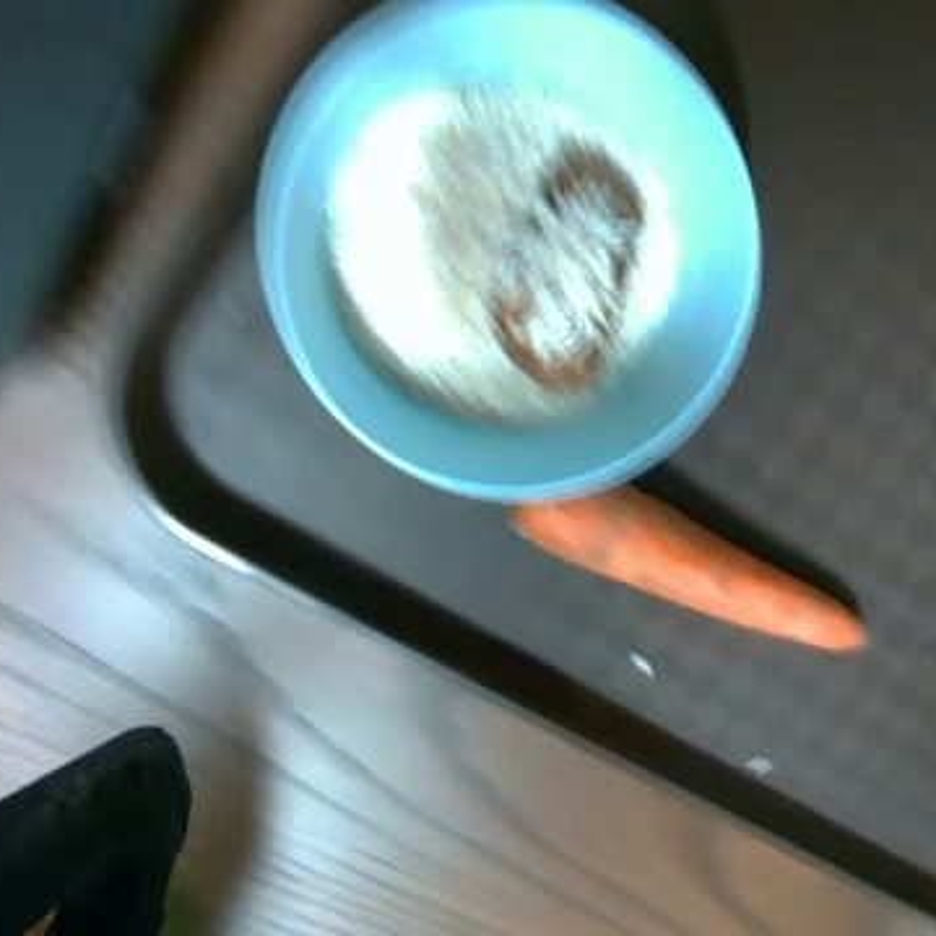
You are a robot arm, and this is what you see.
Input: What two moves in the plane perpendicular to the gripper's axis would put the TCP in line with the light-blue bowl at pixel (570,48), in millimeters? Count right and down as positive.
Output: -5, -74
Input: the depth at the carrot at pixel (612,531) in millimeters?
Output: 246
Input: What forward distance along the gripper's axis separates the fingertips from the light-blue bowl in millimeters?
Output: 170
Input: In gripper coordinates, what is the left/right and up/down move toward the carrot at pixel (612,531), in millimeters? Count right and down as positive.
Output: 7, 52
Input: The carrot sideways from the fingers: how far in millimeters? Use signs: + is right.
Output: 7
